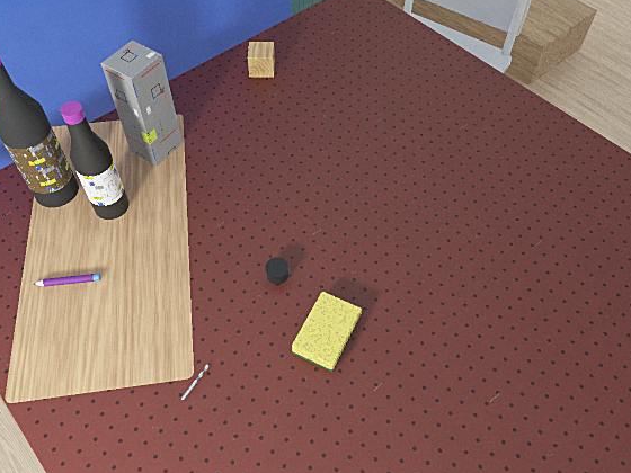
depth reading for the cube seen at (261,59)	1224 millimetres
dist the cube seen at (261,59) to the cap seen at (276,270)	487 millimetres
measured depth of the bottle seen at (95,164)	938 millimetres
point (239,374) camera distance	894 millimetres
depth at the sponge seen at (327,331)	908 millimetres
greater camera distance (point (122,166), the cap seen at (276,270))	point (122,166)
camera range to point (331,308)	930 millimetres
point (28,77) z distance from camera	1328 millimetres
